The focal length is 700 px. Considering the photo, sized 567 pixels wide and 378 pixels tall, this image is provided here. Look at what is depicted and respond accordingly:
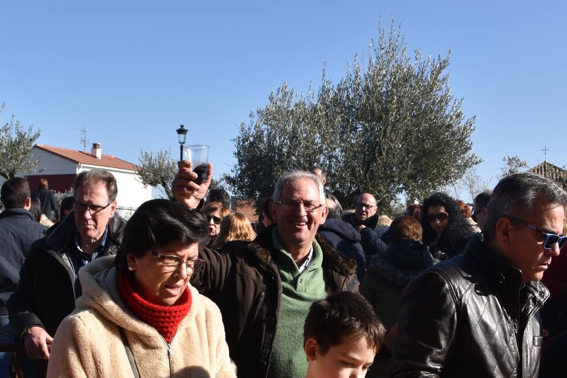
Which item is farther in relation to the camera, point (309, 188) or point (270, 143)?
point (270, 143)

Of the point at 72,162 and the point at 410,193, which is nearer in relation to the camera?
the point at 410,193

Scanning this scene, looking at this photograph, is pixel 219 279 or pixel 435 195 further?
pixel 435 195

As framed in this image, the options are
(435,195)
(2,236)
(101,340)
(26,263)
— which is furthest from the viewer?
(435,195)

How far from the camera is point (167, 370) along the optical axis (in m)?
2.55

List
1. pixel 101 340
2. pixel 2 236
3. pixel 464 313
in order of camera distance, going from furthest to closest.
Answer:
pixel 2 236 > pixel 464 313 > pixel 101 340

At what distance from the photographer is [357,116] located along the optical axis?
101ft

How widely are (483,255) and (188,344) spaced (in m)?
1.32

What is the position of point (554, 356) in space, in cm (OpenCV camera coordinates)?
(125, 78, 325)

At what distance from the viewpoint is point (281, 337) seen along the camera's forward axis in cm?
359

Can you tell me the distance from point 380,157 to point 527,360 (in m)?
27.0

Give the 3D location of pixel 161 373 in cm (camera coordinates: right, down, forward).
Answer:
(-45, 68, 253)

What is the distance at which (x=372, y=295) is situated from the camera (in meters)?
5.78

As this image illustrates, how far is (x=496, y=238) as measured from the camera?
3.03 m

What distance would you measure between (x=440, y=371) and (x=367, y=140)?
28.0 m

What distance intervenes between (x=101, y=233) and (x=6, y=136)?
28.8 metres

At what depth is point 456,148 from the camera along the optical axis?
99.8ft

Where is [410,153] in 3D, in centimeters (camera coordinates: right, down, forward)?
(533, -145, 2986)

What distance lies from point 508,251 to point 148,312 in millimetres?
1530

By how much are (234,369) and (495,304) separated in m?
1.13

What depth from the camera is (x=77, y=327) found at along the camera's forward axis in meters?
2.40

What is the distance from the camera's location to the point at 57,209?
439 inches

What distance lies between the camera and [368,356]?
2.59 meters
